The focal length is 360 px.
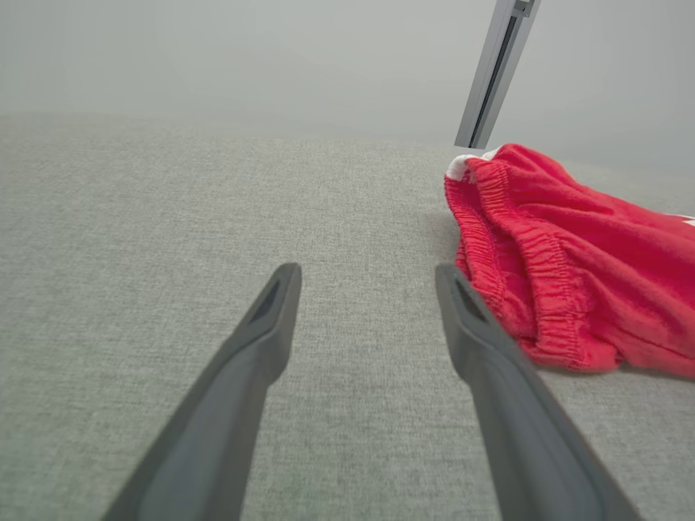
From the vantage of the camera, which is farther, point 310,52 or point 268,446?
point 310,52

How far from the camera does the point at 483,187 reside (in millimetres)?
192

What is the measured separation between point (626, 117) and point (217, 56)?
2.447ft

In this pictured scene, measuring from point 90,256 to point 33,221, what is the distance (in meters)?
0.056

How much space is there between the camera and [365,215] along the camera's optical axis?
0.785 feet

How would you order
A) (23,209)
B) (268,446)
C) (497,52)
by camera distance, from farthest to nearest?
(497,52) → (23,209) → (268,446)

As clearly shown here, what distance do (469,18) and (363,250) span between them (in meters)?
0.530

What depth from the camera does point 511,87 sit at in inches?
23.46

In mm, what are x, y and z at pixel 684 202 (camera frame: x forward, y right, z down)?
(305, 328, -56)

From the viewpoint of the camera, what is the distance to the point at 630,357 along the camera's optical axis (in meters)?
0.159

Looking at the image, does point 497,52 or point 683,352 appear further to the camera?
point 497,52

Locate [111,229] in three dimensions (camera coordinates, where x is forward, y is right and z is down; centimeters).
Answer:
(21.4, -13.6, -1.9)

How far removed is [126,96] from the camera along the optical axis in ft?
2.081

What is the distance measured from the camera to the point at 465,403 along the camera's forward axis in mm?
148

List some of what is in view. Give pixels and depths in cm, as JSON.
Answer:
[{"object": "elastic waistband", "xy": [533, 276], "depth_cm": 16.2}]

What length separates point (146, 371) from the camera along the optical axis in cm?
15.1

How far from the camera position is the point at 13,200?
0.763ft

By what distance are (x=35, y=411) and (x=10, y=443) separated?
0.012 meters
